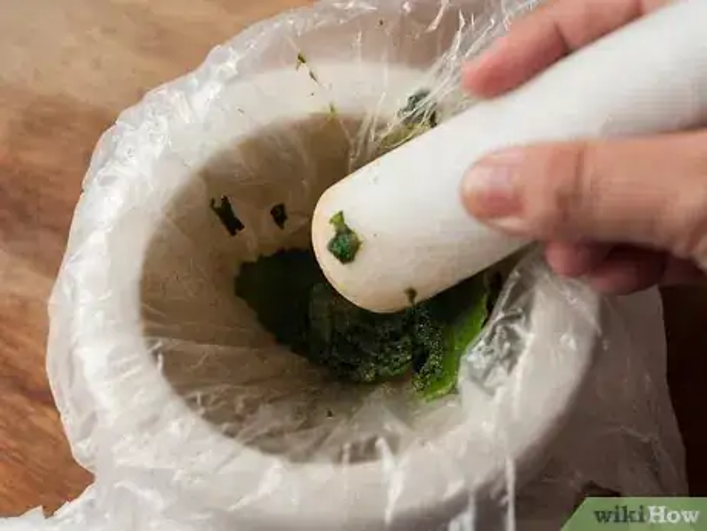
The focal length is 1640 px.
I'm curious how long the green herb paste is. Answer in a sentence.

The real-world length of the green herb paste comes to approximately 6.0 cm.

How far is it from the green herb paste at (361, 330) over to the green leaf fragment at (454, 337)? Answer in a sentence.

The estimated distance from the green leaf fragment at (454, 337) to the green herb paste at (361, 330) is 3.0 cm.

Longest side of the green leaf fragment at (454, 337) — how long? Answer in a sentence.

Measured along its longest side, the green leaf fragment at (454, 337) is about 3.2 cm.

